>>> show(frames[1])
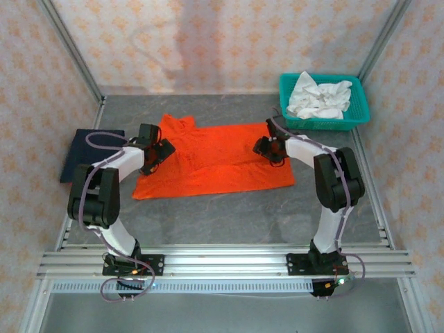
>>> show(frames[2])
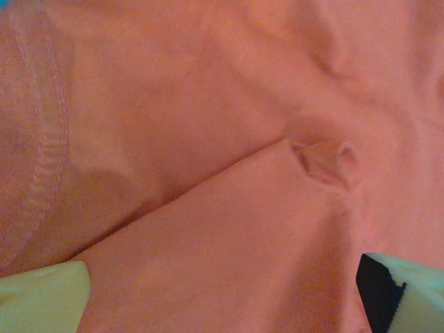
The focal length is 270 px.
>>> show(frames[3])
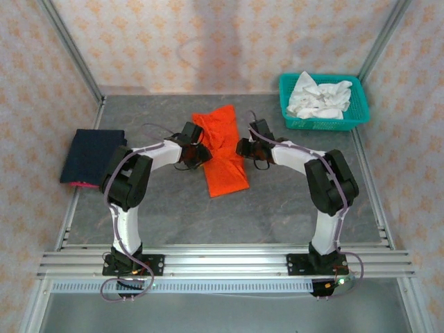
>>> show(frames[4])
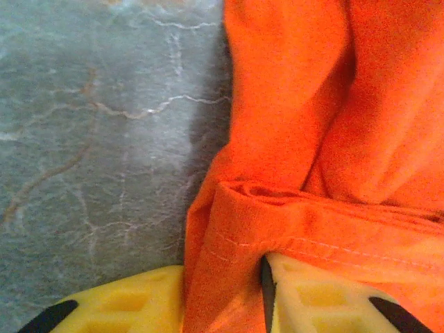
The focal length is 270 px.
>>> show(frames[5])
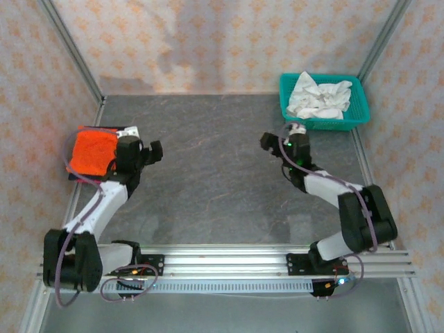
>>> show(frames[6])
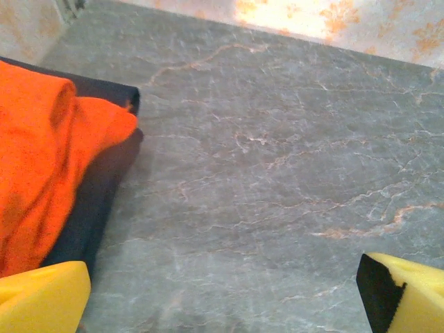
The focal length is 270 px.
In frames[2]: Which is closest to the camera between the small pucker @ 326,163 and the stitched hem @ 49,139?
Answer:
stitched hem
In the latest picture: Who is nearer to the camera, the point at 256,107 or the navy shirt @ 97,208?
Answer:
navy shirt @ 97,208
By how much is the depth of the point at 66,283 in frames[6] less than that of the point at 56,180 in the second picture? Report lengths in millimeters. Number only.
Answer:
24
